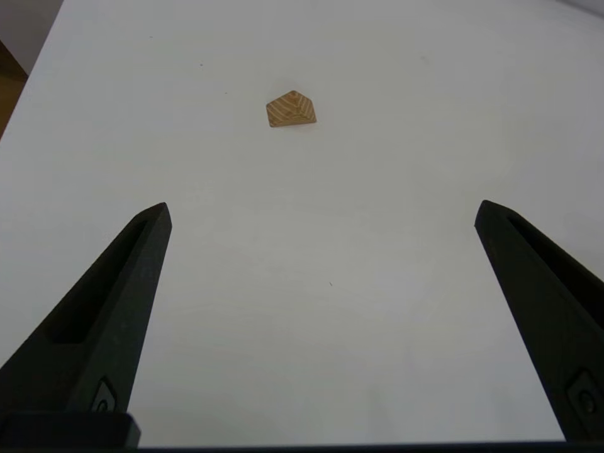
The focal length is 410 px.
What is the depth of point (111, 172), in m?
0.357
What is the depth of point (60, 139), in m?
0.353
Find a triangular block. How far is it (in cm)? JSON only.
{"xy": [290, 109], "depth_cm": 38.6}
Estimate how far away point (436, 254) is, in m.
0.408
